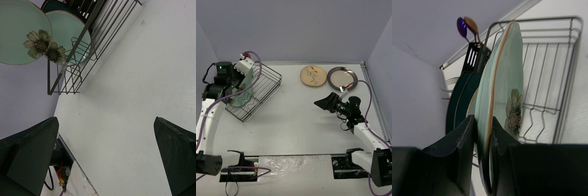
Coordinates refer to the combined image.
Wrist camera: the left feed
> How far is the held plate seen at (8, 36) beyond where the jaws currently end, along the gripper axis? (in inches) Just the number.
13.2
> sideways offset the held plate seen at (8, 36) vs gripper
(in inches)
left: 10.7
